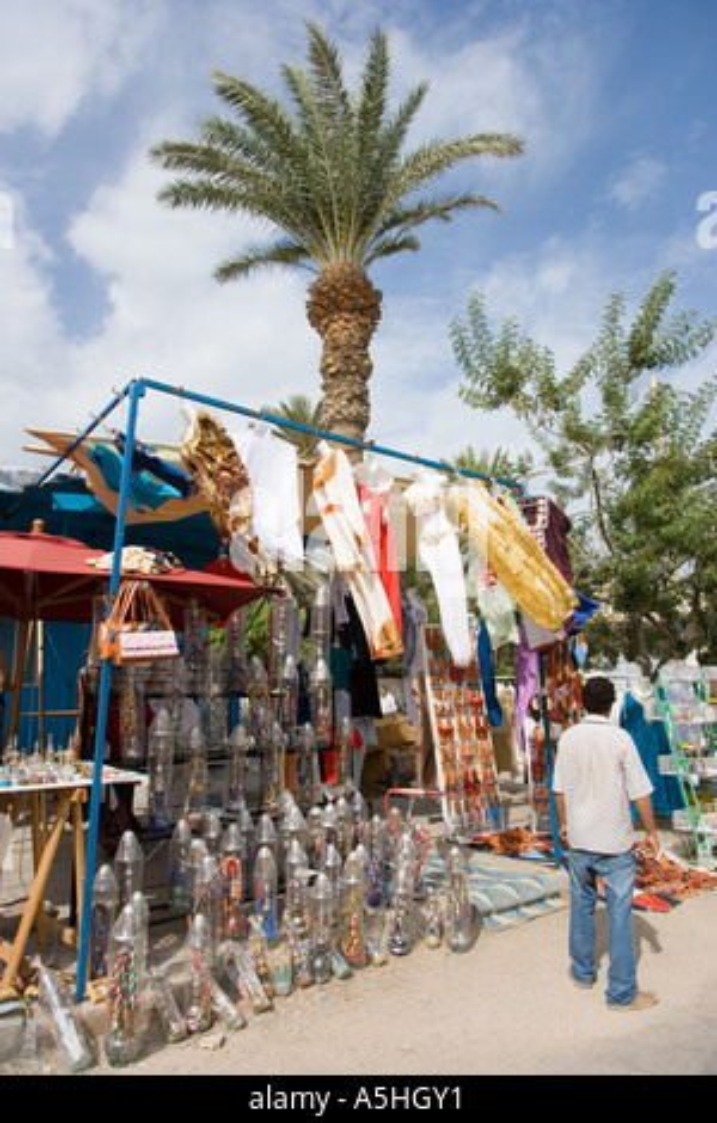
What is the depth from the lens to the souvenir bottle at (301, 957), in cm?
390.4
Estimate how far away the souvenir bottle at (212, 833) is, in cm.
434.8
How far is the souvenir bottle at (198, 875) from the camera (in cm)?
395.1
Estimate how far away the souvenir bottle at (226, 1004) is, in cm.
342.9
